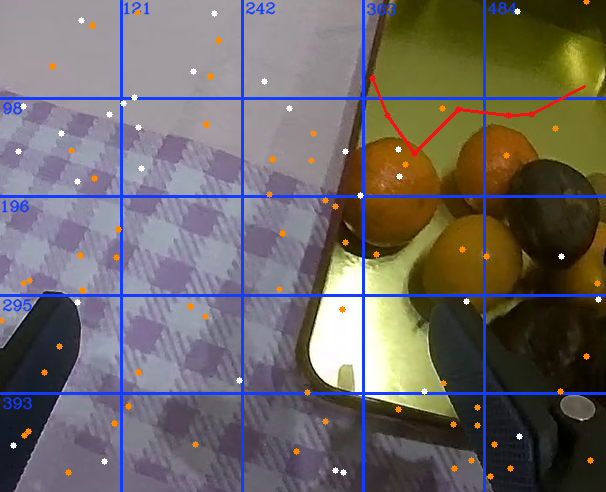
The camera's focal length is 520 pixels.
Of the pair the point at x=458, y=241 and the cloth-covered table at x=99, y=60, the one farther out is the cloth-covered table at x=99, y=60.
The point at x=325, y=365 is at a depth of eight inches.
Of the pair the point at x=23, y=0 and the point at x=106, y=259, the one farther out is the point at x=23, y=0.
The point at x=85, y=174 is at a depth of eight inches.
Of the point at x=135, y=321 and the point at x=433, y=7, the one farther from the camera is the point at x=433, y=7.
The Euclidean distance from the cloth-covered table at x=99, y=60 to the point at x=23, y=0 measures three inches.
